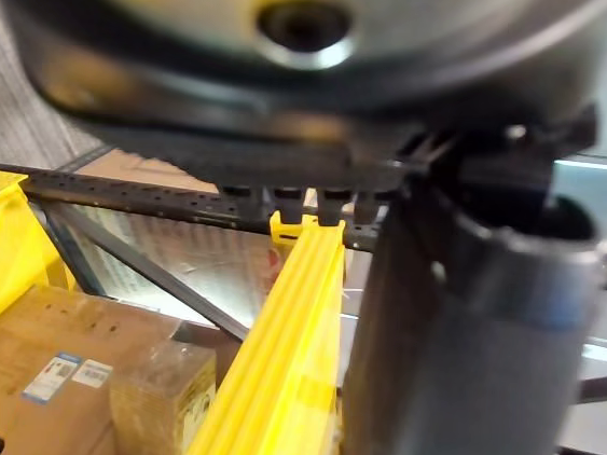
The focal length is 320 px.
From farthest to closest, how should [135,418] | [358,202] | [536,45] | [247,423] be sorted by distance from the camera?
1. [135,418]
2. [247,423]
3. [358,202]
4. [536,45]

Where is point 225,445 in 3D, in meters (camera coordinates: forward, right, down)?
(0.193, -0.049, 0.137)

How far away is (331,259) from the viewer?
328 mm

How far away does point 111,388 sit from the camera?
35.4 centimetres

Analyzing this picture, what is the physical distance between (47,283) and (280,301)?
0.550 meters

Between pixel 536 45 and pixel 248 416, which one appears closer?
pixel 536 45

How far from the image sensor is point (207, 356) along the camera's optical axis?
1.277 ft

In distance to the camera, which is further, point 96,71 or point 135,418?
point 135,418

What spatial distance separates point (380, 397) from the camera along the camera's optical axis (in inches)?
2.46

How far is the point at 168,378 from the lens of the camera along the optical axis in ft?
1.167

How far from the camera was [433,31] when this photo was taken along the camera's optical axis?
0.135ft

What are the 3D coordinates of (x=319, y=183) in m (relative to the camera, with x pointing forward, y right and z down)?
(0.070, 0.004, -0.009)

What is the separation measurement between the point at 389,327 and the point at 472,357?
17 millimetres

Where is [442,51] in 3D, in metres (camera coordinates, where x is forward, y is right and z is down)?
(0.042, 0.018, -0.022)

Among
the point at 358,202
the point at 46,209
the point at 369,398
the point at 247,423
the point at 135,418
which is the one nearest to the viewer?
the point at 369,398

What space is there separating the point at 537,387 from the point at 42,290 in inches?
26.93

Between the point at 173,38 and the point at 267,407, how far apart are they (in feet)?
0.728

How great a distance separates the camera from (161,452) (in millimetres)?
348

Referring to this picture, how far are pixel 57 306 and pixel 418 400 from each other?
2.010 feet

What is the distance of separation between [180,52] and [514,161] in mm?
55

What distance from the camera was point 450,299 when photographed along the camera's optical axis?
4.9cm

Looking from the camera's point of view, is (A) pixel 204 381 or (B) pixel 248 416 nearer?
(B) pixel 248 416

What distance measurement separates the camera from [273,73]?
0.150 feet
